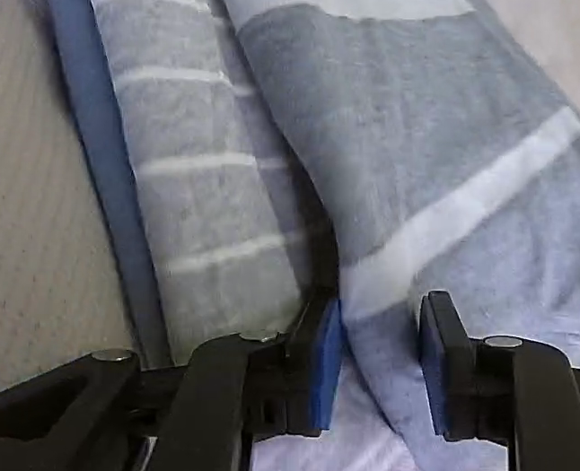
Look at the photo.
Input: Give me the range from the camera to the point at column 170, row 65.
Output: 13.2 centimetres
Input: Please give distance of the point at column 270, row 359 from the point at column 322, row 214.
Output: 5.4 centimetres
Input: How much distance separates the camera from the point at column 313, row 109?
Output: 14.0 centimetres
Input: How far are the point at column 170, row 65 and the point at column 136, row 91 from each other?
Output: 1.0 centimetres
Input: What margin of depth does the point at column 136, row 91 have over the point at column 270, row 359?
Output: 2.6 centimetres
